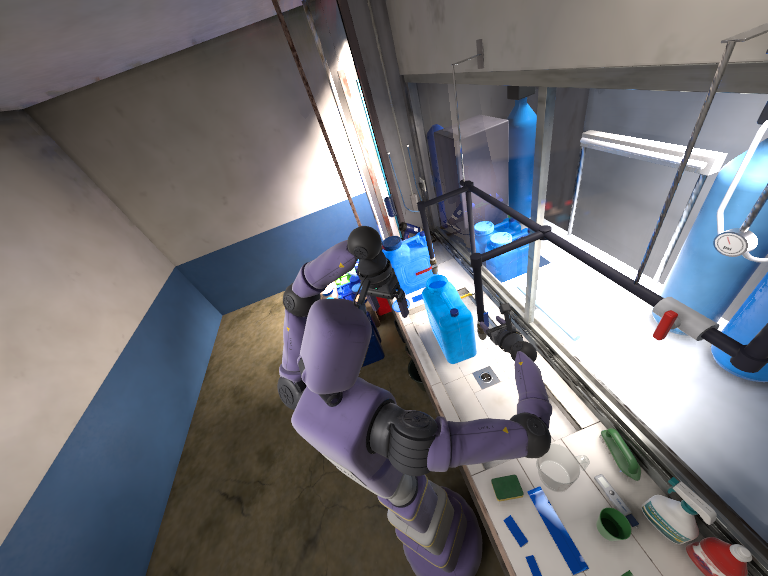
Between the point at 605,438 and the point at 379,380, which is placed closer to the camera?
the point at 605,438

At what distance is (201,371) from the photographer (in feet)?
10.327

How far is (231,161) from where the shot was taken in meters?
2.926

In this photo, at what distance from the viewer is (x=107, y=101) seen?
2.436 meters

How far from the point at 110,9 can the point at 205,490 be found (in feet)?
9.789

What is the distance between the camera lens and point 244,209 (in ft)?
10.603

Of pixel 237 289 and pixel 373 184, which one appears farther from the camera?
pixel 237 289

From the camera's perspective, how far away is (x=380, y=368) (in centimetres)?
258.9

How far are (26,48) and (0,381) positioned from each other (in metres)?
1.743

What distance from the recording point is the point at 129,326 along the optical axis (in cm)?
250.6

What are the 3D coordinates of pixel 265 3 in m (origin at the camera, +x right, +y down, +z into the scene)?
(-0.831, -1.996, 1.965)

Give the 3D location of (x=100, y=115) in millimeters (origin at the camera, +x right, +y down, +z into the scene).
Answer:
(-2507, -1525, 2476)

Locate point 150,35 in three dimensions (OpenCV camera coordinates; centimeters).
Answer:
(-144.3, -156.0, 173.0)

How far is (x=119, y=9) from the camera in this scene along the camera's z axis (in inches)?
49.03

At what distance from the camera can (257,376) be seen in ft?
9.646

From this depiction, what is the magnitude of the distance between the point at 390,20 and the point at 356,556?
10.143ft

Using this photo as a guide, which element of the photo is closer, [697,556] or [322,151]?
[697,556]

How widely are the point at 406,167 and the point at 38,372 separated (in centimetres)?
275.7

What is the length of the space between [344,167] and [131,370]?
9.244 feet

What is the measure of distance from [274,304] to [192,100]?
232.8cm

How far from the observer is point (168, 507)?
2191 mm

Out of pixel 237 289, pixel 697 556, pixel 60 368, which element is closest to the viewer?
pixel 697 556

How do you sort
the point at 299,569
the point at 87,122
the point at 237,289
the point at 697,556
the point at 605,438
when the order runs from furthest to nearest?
the point at 237,289 → the point at 87,122 → the point at 299,569 → the point at 605,438 → the point at 697,556
